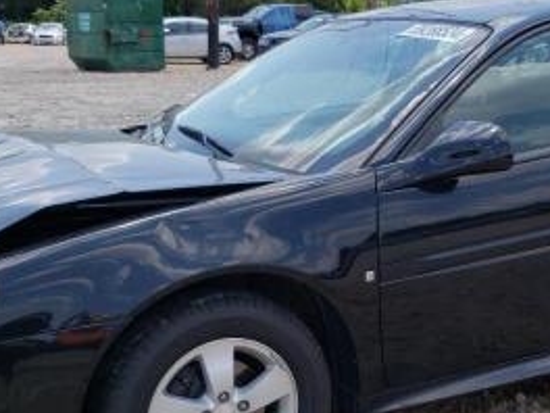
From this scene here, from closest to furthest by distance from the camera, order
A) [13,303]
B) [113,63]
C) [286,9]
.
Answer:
[13,303] < [113,63] < [286,9]

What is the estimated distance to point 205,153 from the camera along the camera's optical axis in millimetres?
3951

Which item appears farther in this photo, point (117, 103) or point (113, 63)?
point (113, 63)

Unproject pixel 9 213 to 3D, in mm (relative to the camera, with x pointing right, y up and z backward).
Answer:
(-767, -25, -3287)

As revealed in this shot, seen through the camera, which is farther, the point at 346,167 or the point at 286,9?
the point at 286,9

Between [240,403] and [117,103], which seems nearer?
[240,403]

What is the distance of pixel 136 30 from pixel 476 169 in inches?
919

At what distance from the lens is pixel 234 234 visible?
3267 millimetres

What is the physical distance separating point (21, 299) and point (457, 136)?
4.67 feet

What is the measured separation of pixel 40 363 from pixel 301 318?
2.74 ft

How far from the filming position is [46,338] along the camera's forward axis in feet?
9.95

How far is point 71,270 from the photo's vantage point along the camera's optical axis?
10.1 feet

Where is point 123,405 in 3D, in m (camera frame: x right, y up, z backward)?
(-0.42, -0.56, -3.10)

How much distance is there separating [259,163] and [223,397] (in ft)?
2.84

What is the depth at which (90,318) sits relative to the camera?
3058 millimetres

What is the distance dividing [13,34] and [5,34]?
1.41 m

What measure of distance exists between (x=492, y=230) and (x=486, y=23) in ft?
2.63

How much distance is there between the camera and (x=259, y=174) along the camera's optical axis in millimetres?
3574

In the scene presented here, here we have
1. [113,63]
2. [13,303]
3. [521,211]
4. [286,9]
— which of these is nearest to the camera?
[13,303]

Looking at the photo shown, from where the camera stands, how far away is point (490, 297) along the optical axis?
3658mm

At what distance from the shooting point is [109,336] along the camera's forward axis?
10.1ft

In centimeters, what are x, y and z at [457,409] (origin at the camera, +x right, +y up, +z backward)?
(69, -77, -413)

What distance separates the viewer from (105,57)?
26214 millimetres
